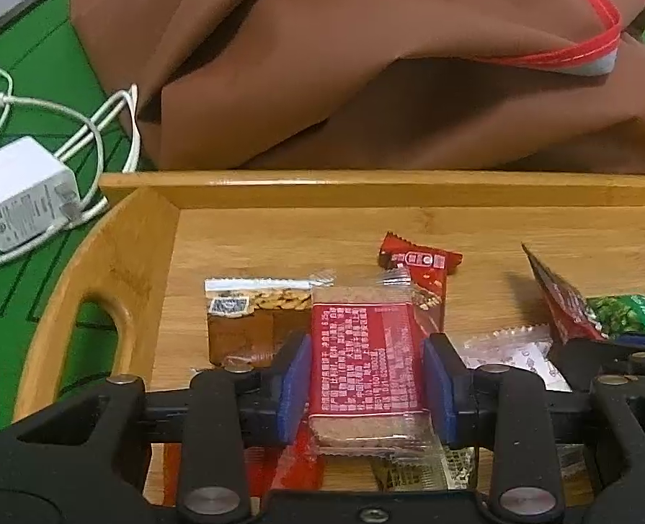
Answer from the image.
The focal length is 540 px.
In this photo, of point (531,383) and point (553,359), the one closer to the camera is point (531,383).
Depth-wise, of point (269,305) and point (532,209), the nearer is point (269,305).
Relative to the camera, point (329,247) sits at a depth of 10 inches.
